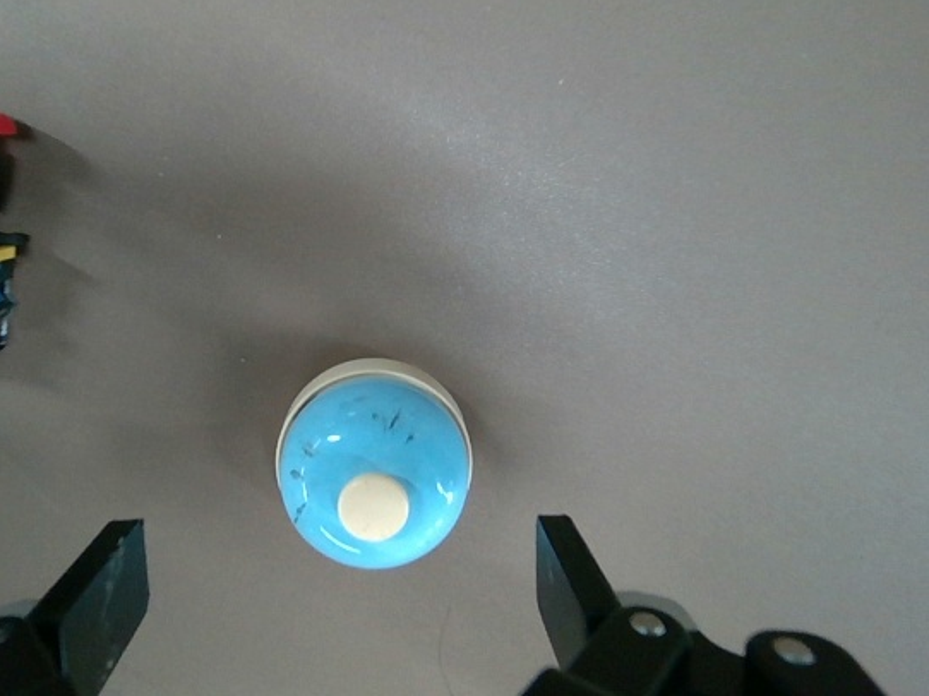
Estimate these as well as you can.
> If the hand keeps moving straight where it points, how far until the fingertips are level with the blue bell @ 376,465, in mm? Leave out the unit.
23
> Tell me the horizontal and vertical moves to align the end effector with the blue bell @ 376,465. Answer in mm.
right 9, then up 7
